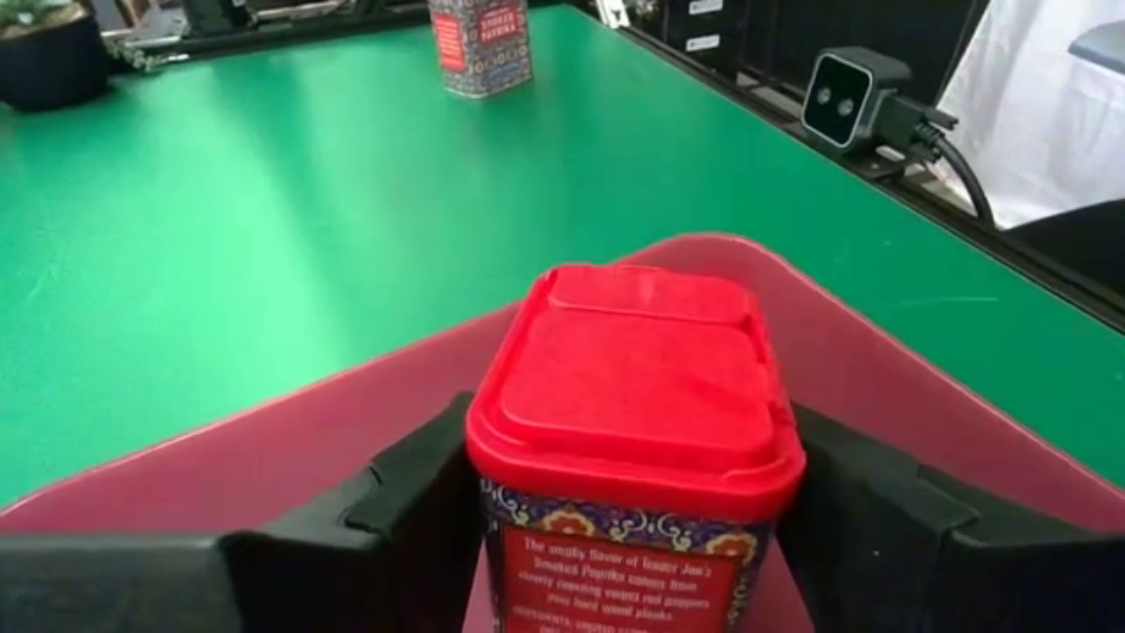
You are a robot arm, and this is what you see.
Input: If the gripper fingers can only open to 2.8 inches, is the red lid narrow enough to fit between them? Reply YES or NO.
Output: YES
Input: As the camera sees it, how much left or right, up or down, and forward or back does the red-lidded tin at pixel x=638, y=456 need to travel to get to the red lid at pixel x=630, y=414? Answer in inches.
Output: Left by 0.0 inches; up by 0.2 inches; forward by 0.1 inches
